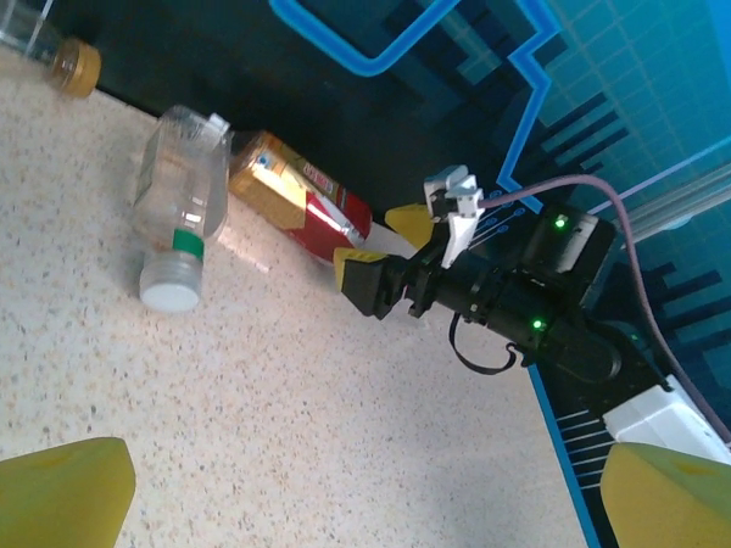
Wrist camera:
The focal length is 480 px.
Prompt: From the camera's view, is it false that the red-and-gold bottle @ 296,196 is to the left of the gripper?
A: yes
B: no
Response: B: no

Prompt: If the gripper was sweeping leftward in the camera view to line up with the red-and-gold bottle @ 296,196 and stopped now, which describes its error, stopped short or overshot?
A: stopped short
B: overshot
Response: A: stopped short

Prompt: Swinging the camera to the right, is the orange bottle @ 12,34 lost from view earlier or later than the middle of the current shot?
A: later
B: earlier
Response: B: earlier

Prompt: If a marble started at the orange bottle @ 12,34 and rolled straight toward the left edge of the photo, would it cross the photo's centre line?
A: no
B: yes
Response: A: no

